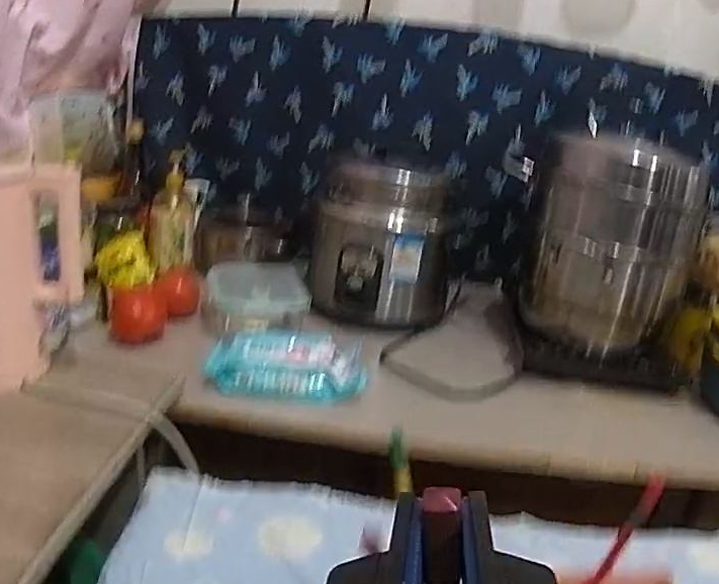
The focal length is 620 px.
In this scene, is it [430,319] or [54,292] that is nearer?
[54,292]

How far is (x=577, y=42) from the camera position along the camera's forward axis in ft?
3.937

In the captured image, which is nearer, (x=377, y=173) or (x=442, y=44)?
(x=377, y=173)

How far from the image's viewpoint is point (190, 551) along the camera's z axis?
0.499 metres

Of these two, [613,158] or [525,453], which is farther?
[613,158]

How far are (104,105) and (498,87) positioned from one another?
31.21 inches

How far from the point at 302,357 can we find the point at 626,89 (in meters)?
0.828

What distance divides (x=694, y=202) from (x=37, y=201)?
88.4 cm

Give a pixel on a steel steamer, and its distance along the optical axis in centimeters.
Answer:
(618, 259), 83.9 centimeters

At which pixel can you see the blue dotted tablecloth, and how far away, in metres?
(239, 552), 0.508 metres

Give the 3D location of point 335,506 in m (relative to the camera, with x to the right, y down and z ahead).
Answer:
(-0.028, 0.214, 0.599)

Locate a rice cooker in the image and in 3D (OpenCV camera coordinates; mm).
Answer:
[380, 259], at (32, -51, 960)

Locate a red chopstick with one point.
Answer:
(628, 531)

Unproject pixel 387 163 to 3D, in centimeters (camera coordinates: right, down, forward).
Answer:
(4.3, -21.0, 100.1)

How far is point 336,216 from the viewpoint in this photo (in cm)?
97.8

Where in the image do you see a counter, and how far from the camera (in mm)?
[542,420], 784 mm

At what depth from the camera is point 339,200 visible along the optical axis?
980mm

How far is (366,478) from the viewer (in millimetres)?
774

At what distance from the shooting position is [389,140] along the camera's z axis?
47.38 inches

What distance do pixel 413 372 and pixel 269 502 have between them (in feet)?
1.128

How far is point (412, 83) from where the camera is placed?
3.800 feet

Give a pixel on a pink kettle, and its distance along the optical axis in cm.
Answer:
(6, 279), 61.0 cm

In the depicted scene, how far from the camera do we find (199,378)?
78.5 centimetres
